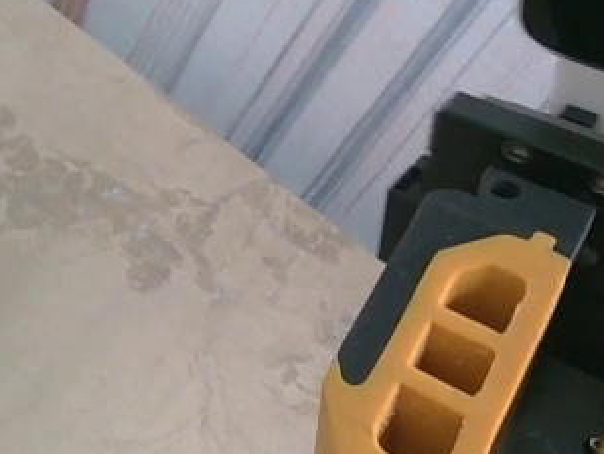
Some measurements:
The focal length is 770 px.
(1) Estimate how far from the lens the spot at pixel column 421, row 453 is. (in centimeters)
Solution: 11.2
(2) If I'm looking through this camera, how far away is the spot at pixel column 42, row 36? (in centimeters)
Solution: 65.5
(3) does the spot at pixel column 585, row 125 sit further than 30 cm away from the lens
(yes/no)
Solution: No
